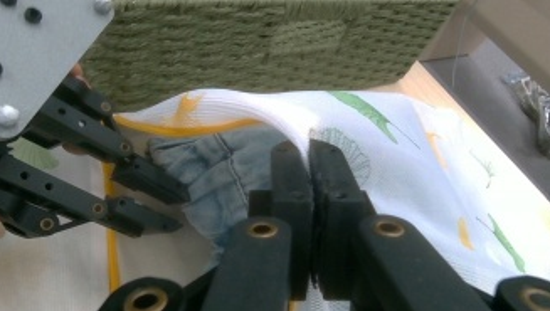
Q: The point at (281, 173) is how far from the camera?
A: ~9.0 centimetres
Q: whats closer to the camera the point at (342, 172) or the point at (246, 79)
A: The point at (342, 172)
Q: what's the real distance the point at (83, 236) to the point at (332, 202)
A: ~21.6 centimetres
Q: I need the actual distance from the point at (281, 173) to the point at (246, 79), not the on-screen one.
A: ~24.2 centimetres
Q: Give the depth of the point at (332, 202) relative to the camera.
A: ~7.7 centimetres
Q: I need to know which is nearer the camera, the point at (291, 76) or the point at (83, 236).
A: The point at (83, 236)
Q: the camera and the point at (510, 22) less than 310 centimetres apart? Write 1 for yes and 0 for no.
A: 1
